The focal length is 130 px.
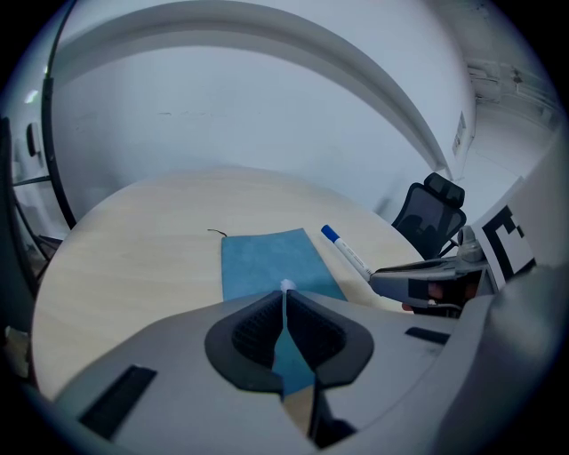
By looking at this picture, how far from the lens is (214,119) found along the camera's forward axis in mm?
476

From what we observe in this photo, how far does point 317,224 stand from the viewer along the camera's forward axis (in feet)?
1.10

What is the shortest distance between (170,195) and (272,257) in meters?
0.32

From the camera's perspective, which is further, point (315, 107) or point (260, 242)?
point (315, 107)

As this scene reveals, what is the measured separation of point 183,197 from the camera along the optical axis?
291 millimetres

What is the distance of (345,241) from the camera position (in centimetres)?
30.2

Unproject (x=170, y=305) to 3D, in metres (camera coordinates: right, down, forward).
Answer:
(-0.130, 0.089, 0.111)

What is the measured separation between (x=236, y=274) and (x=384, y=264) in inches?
12.27

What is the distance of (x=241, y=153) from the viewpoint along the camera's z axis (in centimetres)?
60.8

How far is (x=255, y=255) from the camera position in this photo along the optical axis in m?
0.20

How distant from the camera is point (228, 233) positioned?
23.2cm

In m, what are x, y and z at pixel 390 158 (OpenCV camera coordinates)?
(0.888, -0.575, 0.884)

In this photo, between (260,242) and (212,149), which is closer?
(260,242)

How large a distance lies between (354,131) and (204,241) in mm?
975

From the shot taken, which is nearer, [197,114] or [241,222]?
[241,222]

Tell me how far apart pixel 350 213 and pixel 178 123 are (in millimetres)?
843

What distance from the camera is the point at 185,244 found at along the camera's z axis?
0.18 metres
